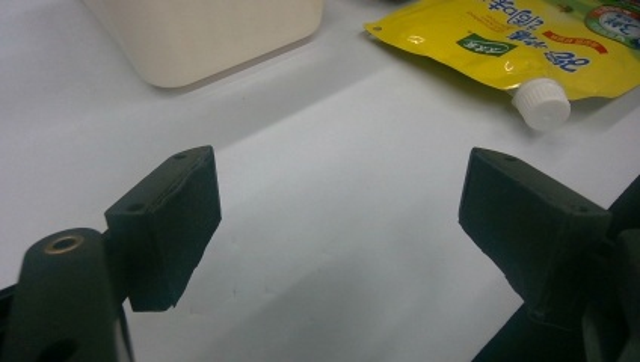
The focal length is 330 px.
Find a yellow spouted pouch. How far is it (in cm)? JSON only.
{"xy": [550, 50], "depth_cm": 20.8}
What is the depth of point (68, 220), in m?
0.144
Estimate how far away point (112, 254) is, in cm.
6.9
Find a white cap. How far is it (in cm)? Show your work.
Location: (541, 101)
Edge pixels: (527, 82), (558, 124)
Apparent size = sqrt((558 - 527)**2 + (124 - 82)**2) = 52 px
Real size ~ 2.7 cm
Depth = focal length * real size / apparent size = 330 * 2.7 / 52 = 17.1 cm
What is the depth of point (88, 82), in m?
0.210
